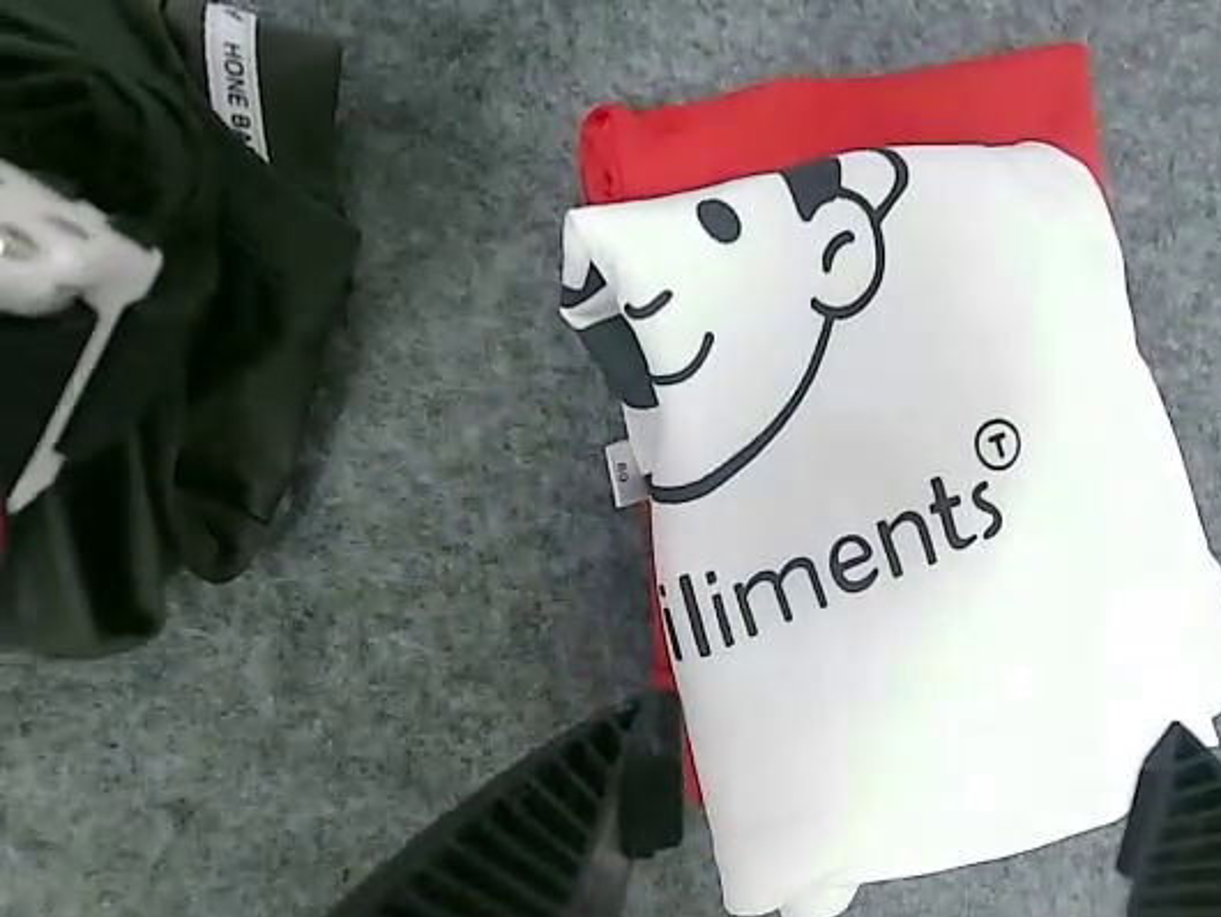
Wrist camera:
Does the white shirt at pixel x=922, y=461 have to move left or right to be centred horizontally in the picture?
left
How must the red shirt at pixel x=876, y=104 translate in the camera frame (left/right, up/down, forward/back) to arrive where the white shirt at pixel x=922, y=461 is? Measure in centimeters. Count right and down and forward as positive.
1, 9, -3
